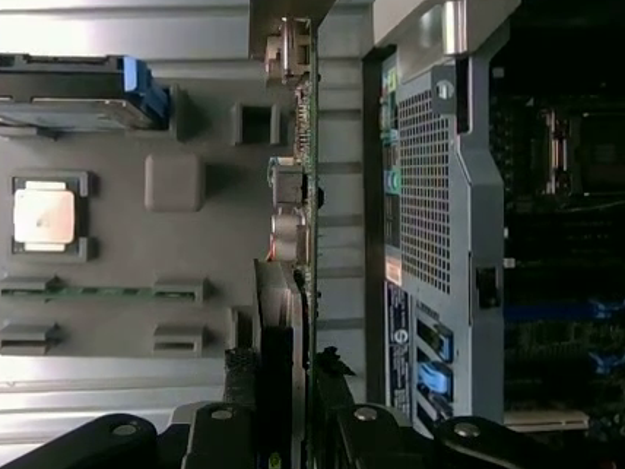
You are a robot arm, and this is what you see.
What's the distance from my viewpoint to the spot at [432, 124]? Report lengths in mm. 325 millimetres
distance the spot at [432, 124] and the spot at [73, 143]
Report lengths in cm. 25.3 centimetres
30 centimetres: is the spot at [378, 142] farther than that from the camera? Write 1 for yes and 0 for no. 1
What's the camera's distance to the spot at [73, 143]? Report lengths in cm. 40.2 centimetres
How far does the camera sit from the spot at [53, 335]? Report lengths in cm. 41.2 centimetres
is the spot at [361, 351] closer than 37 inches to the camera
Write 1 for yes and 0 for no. 1
